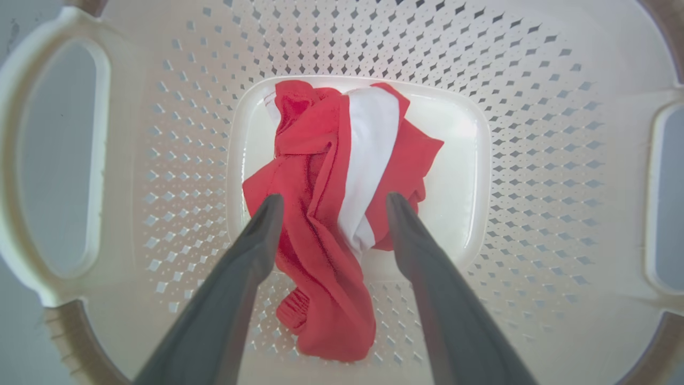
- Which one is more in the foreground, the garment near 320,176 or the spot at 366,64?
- the garment near 320,176
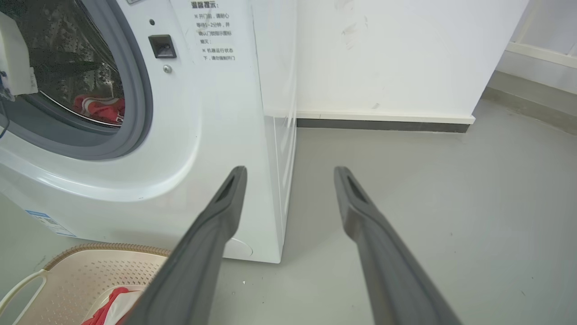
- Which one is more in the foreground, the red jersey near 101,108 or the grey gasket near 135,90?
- the grey gasket
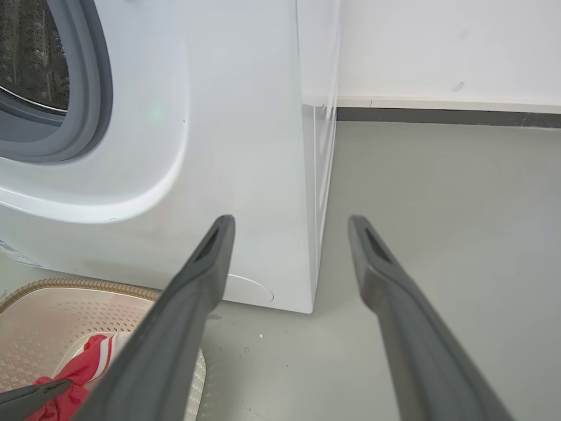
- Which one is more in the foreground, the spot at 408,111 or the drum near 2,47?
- the drum near 2,47
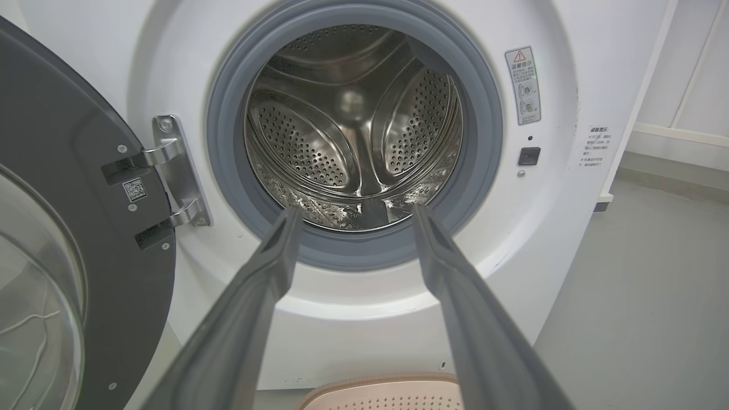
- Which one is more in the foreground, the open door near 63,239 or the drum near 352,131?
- the open door
